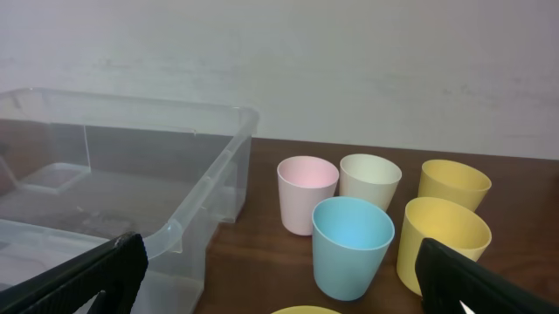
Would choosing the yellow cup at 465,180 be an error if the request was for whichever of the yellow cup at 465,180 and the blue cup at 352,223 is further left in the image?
Yes
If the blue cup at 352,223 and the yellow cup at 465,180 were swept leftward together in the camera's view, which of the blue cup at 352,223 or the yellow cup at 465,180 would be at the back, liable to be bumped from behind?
The yellow cup
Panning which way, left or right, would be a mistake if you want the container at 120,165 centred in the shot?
Right
